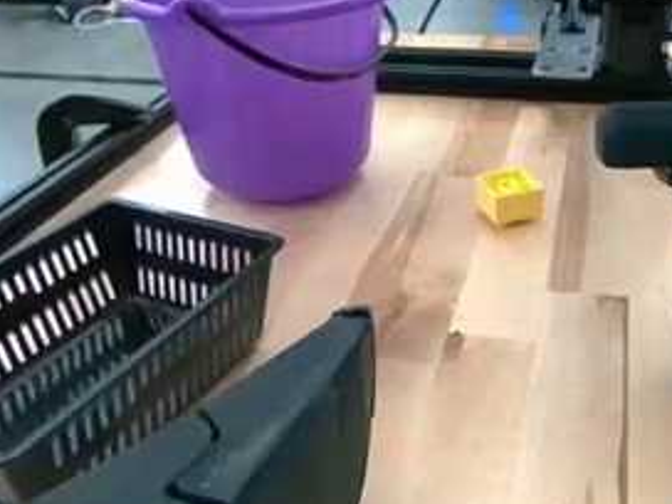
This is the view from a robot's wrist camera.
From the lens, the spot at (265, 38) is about 43.8 cm away.
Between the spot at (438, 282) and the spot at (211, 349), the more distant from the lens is the spot at (438, 282).
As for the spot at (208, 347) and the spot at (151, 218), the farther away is the spot at (151, 218).
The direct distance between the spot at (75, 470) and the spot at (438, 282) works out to 20.1 cm.
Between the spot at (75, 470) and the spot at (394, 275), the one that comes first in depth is the spot at (75, 470).
